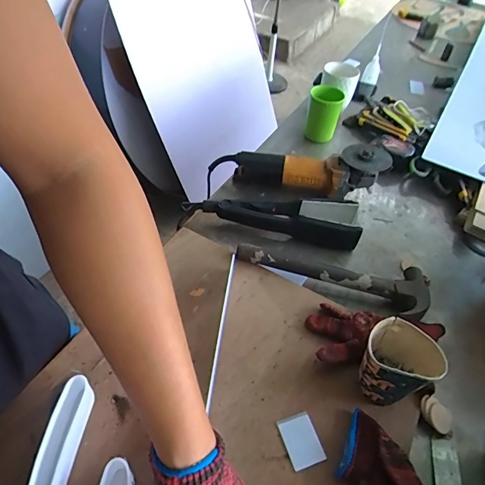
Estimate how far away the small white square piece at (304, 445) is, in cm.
43.7
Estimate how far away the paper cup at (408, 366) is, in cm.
45.0
